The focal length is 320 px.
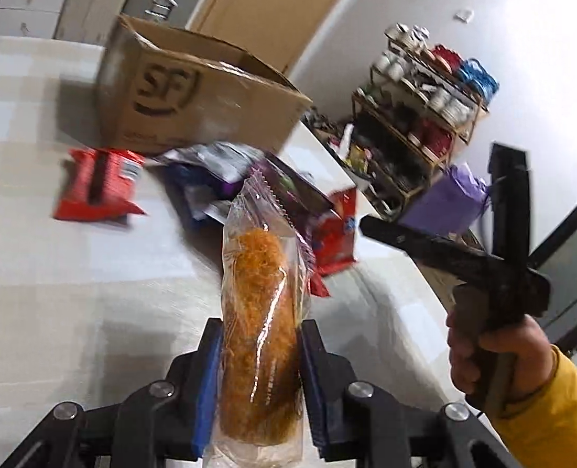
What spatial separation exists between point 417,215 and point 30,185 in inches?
75.23

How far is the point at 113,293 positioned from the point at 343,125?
7.337ft

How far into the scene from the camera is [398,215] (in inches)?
77.04

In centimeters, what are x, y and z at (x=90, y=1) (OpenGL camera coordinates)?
(-91.7, 115.3, -103.3)

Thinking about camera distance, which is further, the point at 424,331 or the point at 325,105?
the point at 325,105

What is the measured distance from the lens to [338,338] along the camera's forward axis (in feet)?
0.832

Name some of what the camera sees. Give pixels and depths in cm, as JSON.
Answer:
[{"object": "bread roll pack", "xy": [258, 336], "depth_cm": 9.6}]

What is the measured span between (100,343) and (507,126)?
90.75 inches

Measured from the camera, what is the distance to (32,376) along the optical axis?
0.101 metres

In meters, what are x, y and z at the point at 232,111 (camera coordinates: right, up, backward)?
(-0.053, 0.119, -0.295)

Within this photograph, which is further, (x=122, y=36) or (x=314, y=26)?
(x=314, y=26)

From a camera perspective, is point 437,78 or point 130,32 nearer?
point 130,32

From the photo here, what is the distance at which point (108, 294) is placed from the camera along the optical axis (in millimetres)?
158

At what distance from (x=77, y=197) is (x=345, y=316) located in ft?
0.774

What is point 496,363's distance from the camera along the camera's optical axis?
20.8 cm

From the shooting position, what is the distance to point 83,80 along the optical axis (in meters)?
0.308

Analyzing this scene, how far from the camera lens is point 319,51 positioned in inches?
103.43

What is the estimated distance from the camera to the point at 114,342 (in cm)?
14.3
